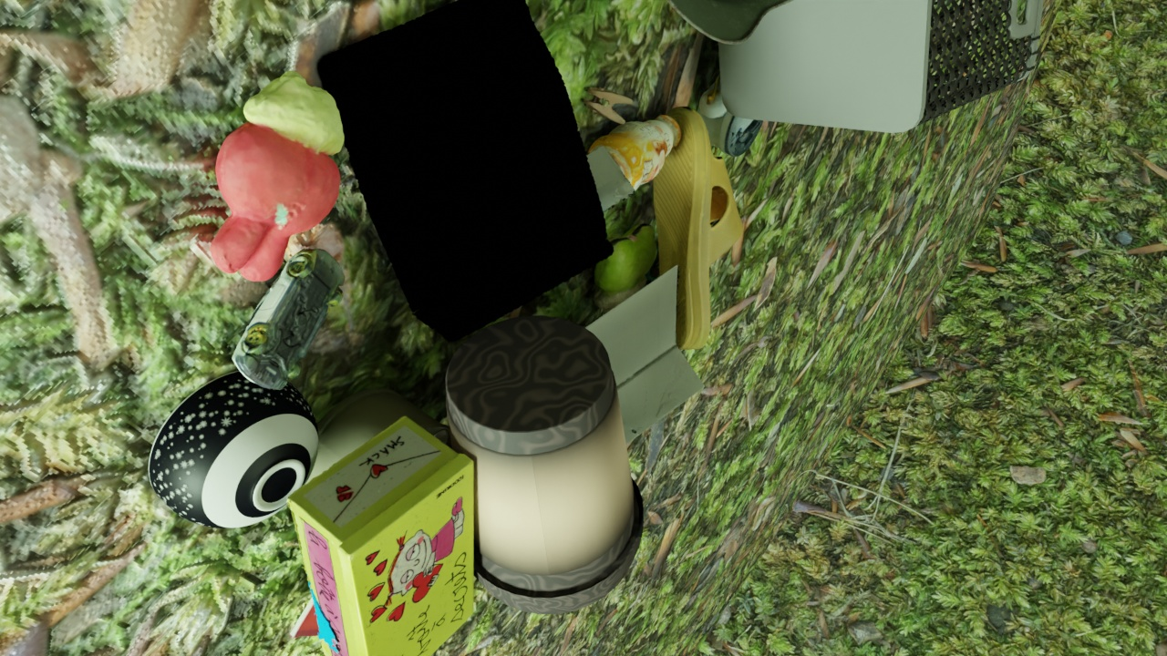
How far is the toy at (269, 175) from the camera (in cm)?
52.8
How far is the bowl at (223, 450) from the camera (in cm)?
61.0
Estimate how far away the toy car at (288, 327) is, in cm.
59.6
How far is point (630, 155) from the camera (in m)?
0.808
